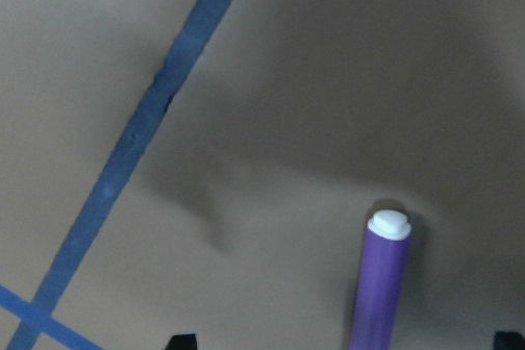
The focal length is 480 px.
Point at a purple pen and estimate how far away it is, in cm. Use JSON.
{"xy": [389, 229], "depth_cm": 16.9}
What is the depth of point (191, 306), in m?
0.198
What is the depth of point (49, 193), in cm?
18.8
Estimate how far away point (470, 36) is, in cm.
15.5
